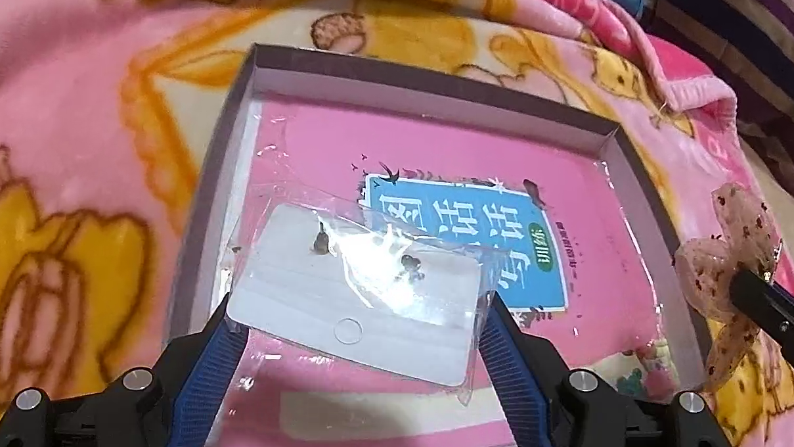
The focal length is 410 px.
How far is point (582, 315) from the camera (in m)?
0.215
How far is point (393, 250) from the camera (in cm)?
10.5
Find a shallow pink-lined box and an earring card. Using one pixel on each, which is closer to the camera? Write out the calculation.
Shallow pink-lined box: at (650, 203), depth ≈ 25.8 cm
Earring card: at (358, 302), depth ≈ 9.7 cm
Comparison: 9.7 < 25.8
Closer to the camera: earring card
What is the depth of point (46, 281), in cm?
15.8
